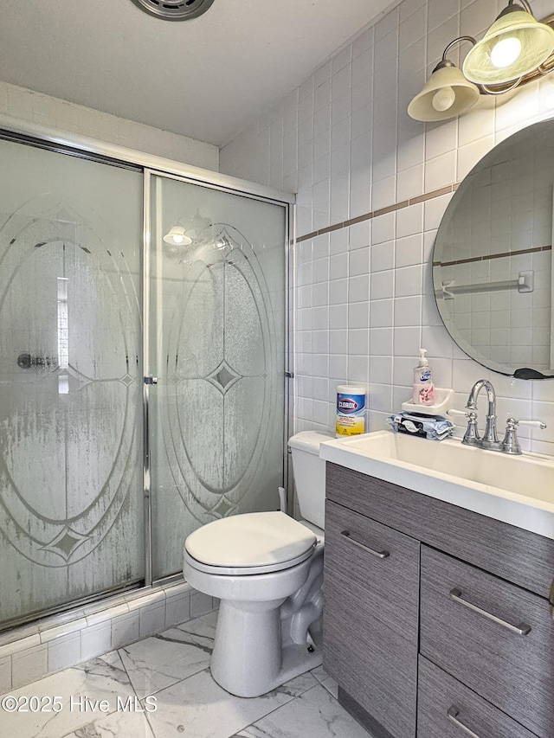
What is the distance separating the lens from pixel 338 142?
1830 millimetres

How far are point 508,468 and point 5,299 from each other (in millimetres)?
1683

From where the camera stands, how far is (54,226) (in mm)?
1587

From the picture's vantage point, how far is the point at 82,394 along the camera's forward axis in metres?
1.67

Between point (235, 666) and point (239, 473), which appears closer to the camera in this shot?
point (235, 666)

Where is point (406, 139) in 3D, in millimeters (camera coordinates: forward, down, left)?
(1546, -812, -458)

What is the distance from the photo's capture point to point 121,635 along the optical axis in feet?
5.46

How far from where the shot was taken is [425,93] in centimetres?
129

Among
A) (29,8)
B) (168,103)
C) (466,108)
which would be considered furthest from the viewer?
(168,103)

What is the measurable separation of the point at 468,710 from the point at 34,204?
6.33 feet

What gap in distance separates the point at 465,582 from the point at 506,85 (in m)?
1.33

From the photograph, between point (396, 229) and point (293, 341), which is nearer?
point (396, 229)

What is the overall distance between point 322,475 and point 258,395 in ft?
1.95

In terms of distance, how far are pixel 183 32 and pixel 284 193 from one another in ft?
2.38

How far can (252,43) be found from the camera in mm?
1748

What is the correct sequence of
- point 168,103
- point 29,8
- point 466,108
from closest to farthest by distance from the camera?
point 466,108 < point 29,8 < point 168,103

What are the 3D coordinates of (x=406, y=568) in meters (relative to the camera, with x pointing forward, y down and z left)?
(1.07, 0.49, -0.32)

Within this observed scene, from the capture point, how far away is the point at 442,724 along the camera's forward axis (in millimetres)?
985

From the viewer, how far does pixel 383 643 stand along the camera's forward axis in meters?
1.13

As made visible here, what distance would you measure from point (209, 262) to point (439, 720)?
1702 millimetres

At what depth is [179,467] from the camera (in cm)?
188

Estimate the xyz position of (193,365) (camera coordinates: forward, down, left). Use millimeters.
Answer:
(1890, -15, 361)

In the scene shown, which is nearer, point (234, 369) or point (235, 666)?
point (235, 666)
